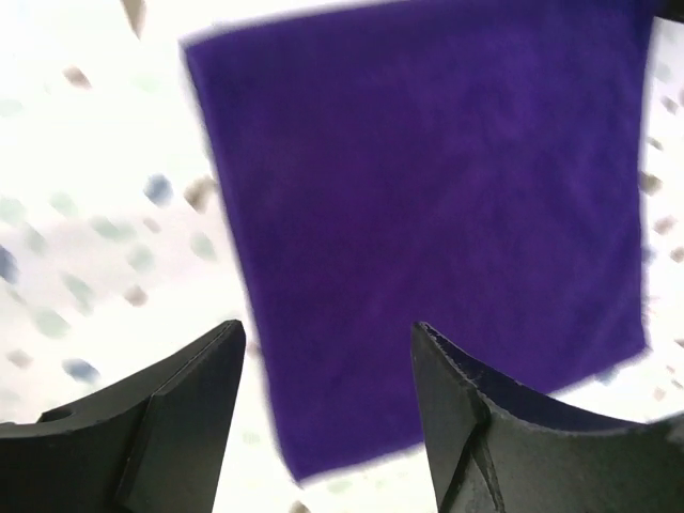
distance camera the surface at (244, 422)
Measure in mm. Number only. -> 267
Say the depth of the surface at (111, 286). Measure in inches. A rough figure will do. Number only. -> 9
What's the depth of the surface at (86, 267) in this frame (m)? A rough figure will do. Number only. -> 0.23
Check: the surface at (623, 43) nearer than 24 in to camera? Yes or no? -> Yes.
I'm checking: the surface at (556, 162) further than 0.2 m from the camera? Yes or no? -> Yes.
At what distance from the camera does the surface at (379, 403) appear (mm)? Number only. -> 286
